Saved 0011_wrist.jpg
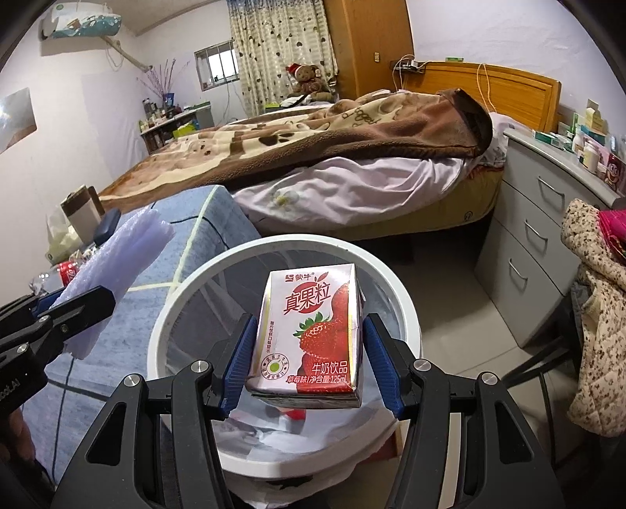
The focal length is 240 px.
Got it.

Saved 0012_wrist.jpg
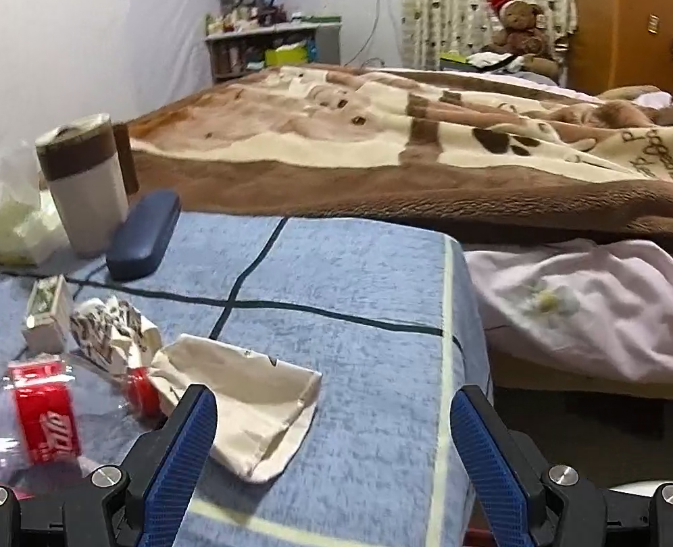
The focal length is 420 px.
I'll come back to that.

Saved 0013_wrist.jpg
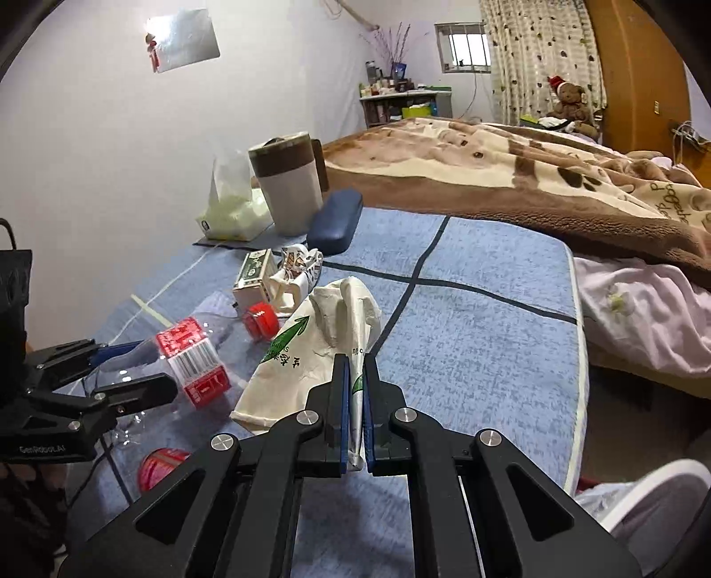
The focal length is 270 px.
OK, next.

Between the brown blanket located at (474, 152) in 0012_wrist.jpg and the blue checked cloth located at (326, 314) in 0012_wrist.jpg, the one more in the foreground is the blue checked cloth.
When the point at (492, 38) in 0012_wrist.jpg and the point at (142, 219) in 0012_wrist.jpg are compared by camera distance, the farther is the point at (492, 38) in 0012_wrist.jpg.
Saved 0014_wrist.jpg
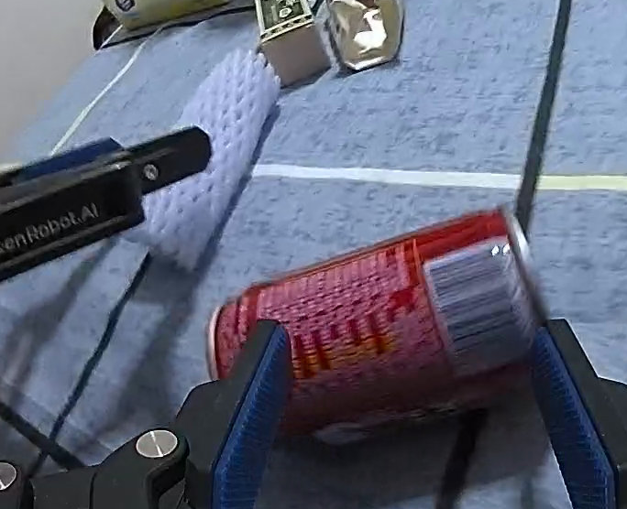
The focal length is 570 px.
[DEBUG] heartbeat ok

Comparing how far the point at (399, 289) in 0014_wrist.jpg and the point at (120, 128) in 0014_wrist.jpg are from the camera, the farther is the point at (120, 128) in 0014_wrist.jpg.
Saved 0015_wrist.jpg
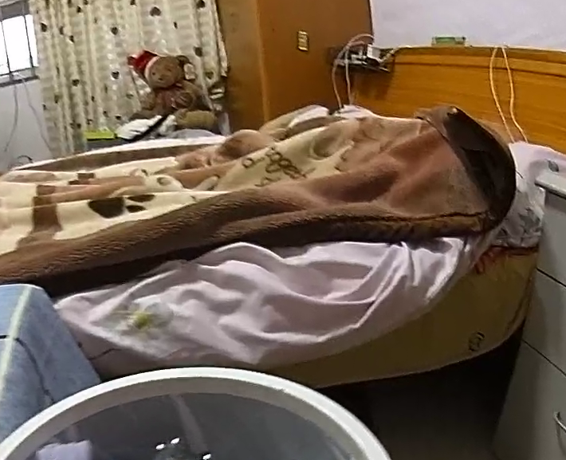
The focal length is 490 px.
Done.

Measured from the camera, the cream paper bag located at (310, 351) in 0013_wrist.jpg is 13.1 centimeters away.
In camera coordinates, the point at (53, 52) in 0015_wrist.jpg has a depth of 238.3 centimeters.
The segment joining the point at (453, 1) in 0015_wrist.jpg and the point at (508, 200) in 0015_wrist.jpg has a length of 111.7 centimeters.
